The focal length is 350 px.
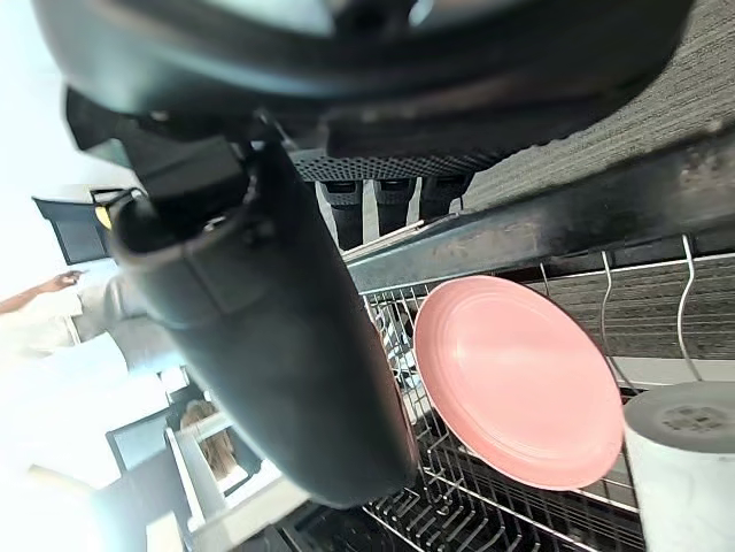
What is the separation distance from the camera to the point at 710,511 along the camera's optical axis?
5.03 inches

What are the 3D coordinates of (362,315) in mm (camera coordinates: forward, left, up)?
(68, 2, -7)

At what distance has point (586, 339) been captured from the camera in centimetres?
22.1

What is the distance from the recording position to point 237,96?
45 millimetres

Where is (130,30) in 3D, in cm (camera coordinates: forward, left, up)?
(3.9, 2.8, 2.9)

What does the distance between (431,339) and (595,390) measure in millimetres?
155

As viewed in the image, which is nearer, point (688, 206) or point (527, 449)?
point (688, 206)

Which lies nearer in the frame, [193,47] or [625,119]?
[193,47]

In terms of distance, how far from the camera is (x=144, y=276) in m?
0.047

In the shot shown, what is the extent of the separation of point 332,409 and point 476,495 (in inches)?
19.19

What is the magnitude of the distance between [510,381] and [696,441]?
184mm

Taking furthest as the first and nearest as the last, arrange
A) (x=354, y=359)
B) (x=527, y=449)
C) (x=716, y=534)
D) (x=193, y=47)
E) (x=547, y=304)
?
(x=527, y=449) → (x=547, y=304) → (x=716, y=534) → (x=354, y=359) → (x=193, y=47)

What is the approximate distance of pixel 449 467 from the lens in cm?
50.8

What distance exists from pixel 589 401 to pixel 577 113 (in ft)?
0.876

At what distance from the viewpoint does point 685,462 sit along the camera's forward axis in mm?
134

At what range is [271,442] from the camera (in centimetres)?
6.7

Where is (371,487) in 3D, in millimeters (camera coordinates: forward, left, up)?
(78, 1, -47)

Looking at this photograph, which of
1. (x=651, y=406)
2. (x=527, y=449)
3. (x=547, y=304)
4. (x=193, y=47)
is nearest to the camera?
(x=193, y=47)

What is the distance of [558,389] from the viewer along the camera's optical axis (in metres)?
0.279

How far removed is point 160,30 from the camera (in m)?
0.039

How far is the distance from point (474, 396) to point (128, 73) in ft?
1.215

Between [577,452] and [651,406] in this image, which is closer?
[651,406]

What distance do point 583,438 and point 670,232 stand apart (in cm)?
19.5
